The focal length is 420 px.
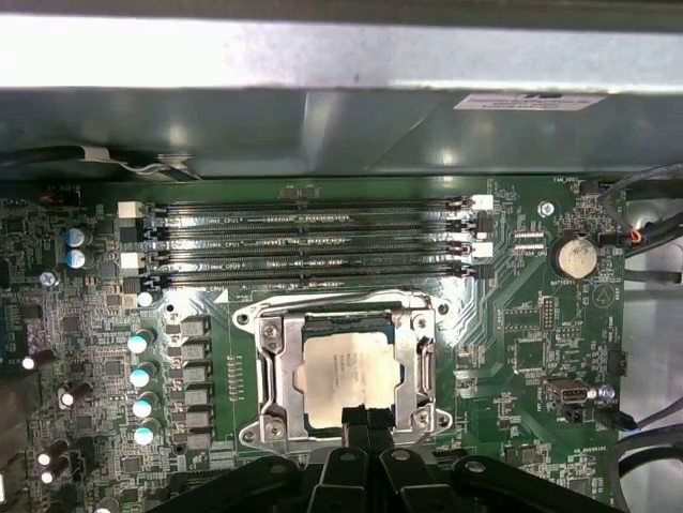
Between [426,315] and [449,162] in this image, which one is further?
[426,315]

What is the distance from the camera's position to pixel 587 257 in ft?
0.678

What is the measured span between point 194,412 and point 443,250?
0.451 ft

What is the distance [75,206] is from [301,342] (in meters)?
0.117

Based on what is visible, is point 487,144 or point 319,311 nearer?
point 487,144

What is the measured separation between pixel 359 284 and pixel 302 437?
0.076m

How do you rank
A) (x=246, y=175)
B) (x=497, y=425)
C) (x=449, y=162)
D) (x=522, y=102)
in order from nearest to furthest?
(x=522, y=102)
(x=449, y=162)
(x=246, y=175)
(x=497, y=425)

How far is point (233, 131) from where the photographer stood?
12.2 centimetres

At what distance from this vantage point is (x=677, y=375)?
239 mm

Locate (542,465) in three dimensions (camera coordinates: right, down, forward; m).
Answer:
(0.106, 0.110, 0.219)

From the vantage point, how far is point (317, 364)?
0.193m

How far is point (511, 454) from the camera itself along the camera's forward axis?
21.6 cm

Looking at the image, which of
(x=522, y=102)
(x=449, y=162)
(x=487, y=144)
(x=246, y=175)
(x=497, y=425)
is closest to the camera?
(x=522, y=102)

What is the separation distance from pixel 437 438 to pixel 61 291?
0.625 ft

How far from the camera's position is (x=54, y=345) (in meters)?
0.188

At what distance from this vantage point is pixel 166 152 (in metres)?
0.152

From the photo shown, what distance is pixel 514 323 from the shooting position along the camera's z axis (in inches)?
8.33

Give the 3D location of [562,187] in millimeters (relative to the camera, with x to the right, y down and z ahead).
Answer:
(110, -34, 209)

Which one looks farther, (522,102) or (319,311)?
(319,311)

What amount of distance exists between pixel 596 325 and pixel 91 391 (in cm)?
24.9

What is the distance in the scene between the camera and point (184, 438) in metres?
0.197

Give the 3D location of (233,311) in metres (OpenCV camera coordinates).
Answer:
(-0.050, 0.025, 0.196)

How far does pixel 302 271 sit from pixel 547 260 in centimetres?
12.2
